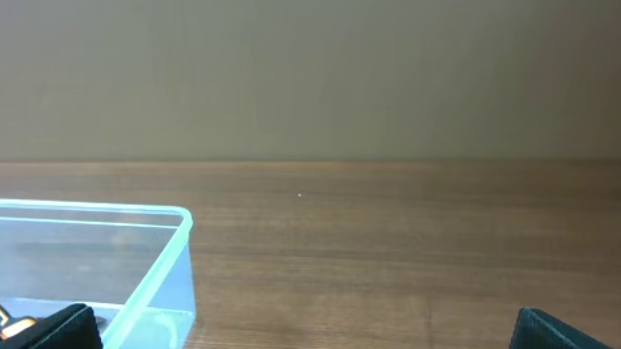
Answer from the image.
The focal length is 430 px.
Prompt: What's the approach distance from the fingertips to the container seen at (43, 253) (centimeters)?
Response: Something like 22cm.

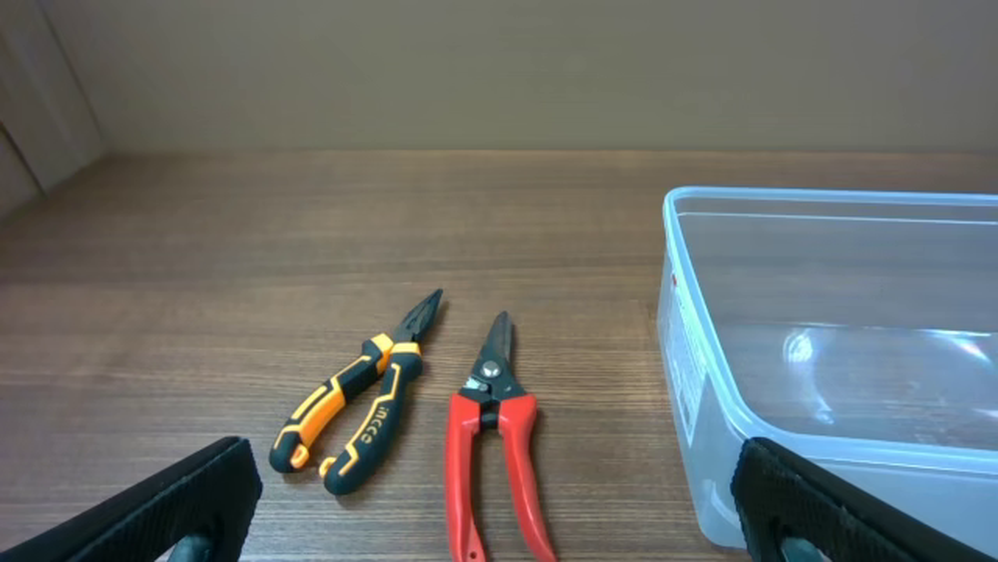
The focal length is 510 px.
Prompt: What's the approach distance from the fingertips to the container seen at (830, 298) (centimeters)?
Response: Something like 22cm.

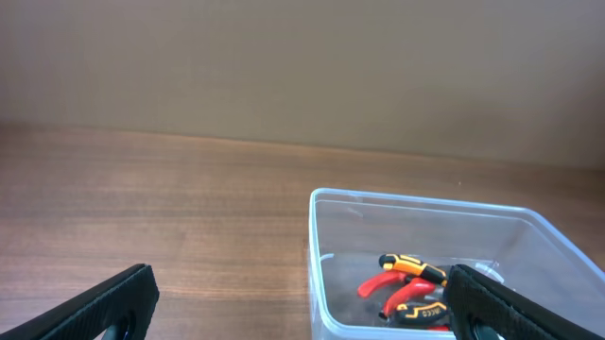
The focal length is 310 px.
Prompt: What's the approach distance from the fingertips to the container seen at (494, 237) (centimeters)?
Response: Something like 27cm.

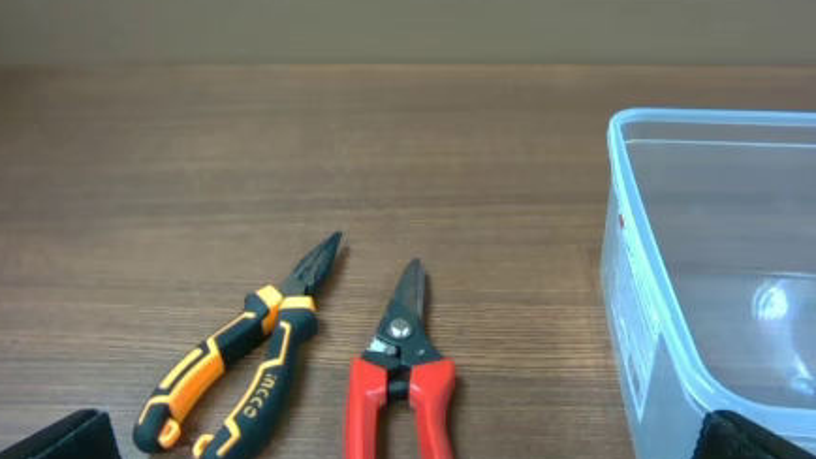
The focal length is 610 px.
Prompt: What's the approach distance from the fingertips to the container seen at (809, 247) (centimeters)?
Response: Something like 22cm.

